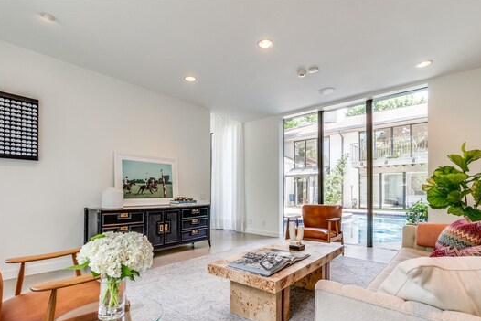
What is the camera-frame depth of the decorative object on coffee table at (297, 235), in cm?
252.9
